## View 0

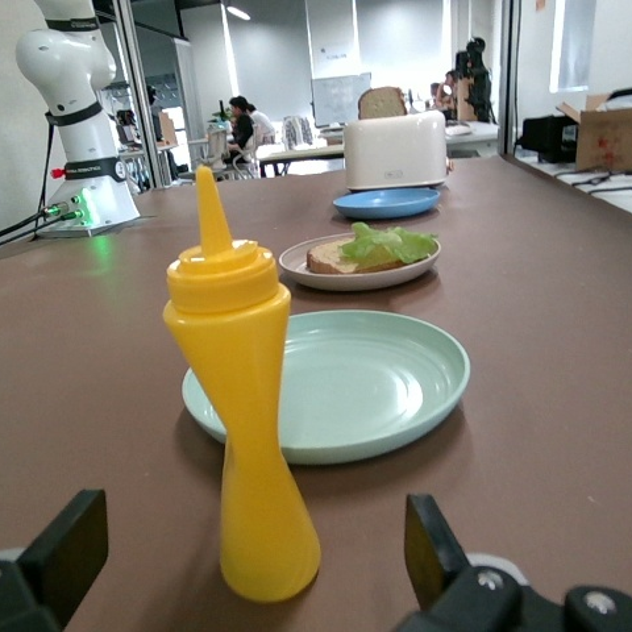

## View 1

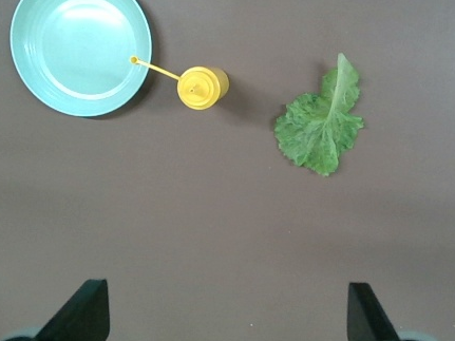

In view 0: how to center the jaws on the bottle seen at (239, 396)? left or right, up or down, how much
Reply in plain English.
Shift it 0.7 cm to the left and 3.1 cm up.
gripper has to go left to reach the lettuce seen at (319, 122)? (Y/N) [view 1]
N
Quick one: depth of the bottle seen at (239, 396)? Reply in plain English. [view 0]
The depth is 17.4 cm.
